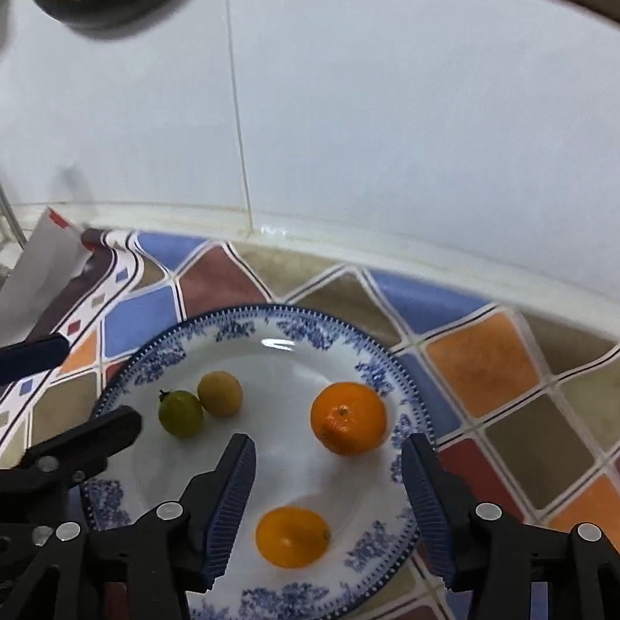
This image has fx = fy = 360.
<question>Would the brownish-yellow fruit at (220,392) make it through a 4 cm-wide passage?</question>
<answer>Yep.</answer>
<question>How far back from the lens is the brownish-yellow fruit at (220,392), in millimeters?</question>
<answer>About 208 mm.</answer>
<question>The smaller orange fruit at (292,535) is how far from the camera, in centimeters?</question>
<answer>About 14.8 cm.</answer>
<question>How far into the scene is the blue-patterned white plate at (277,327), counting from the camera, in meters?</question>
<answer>About 0.258 m.</answer>
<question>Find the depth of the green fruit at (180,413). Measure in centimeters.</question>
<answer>About 19.8 cm.</answer>
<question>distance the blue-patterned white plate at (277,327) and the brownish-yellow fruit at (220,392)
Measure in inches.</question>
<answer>About 2.8 in.</answer>
